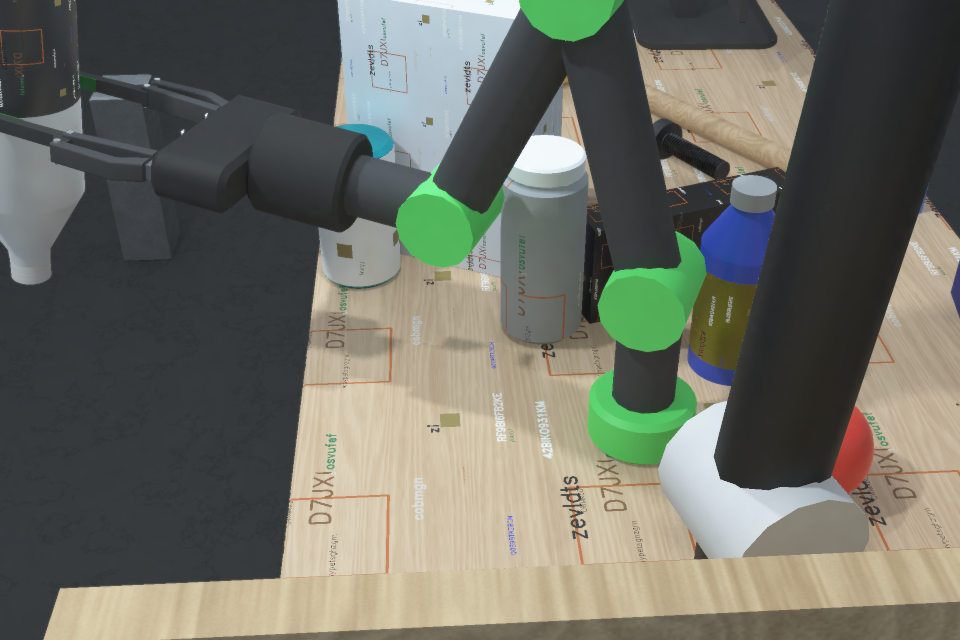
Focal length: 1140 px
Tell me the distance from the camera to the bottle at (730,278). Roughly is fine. approx. 79cm
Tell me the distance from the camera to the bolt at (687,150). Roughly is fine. approx. 110cm
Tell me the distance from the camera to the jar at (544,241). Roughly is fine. approx. 82cm
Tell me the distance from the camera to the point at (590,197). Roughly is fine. approx. 103cm
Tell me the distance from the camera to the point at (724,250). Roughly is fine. approx. 78cm
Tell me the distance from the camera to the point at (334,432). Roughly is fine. approx. 80cm
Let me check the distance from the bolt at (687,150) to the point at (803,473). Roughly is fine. approx. 67cm
